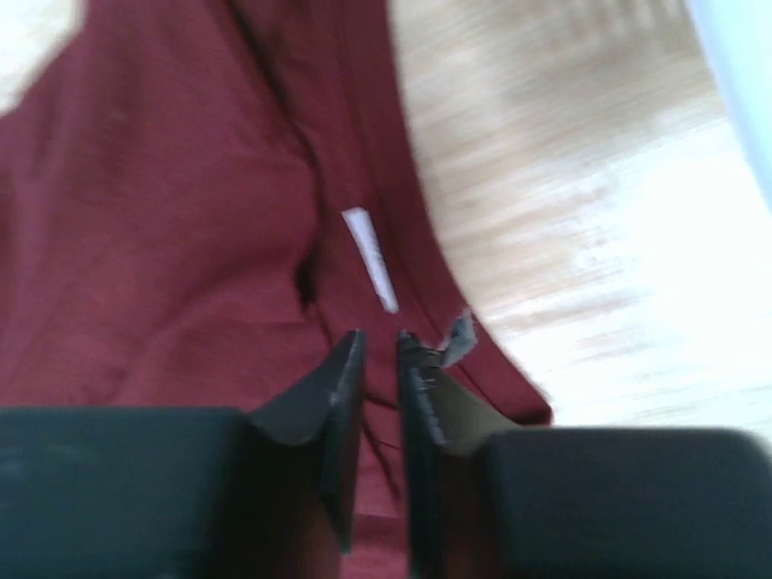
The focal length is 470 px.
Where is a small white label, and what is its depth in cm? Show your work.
Pixel: (357, 217)
Endpoints: (353, 209), (397, 310)
Size in the image = √((397 - 353)² + (310 - 209)²) = 110 px
Real size ≈ 3.9 cm
Distance from the camera = focal length × real size / size in the image = 470 × 3.9 / 110 = 16.7 cm
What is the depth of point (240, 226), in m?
0.177
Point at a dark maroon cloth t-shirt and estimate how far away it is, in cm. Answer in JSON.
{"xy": [188, 156], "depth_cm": 17.4}
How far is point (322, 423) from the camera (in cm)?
7.9
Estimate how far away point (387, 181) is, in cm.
15.9
